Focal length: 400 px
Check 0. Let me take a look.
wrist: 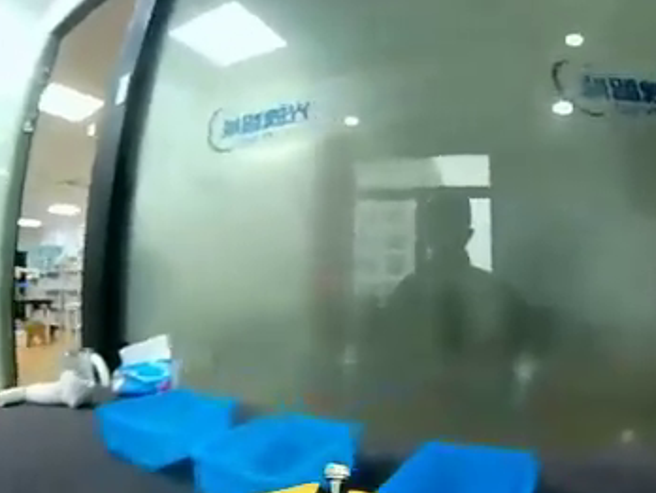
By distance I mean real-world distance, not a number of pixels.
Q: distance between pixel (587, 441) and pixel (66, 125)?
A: roughly 1.889 metres
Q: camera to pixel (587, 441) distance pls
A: roughly 0.416 metres
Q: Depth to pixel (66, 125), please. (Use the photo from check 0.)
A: roughly 1.354 metres
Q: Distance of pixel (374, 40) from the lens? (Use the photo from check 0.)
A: roughly 0.643 metres
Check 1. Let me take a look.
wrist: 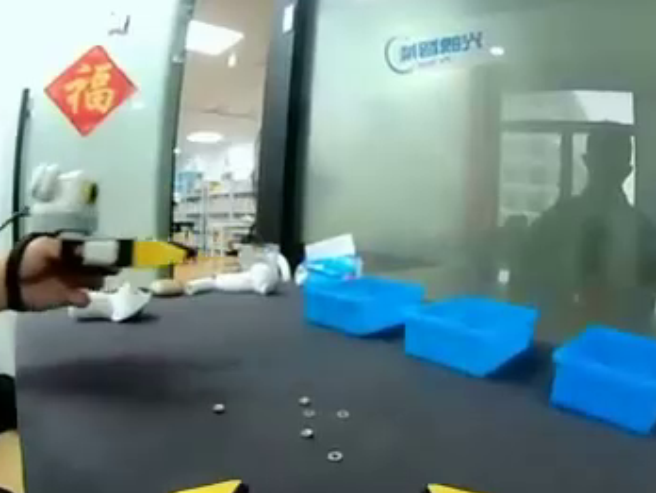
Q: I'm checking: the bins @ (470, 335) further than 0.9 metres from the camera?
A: no
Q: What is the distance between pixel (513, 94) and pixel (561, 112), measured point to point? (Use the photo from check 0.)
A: roughly 0.075 metres
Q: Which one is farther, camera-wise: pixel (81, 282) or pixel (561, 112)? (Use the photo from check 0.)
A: pixel (81, 282)
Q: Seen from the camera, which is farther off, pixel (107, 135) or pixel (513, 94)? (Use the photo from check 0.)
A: pixel (107, 135)
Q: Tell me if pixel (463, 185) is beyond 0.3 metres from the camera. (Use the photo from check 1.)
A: yes
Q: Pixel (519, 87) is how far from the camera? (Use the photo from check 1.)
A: roughly 0.623 metres
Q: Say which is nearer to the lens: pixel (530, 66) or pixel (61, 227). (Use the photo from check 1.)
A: pixel (61, 227)
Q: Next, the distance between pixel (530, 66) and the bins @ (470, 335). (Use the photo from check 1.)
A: roughly 0.516 metres
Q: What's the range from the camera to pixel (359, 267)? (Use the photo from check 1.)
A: roughly 0.829 metres
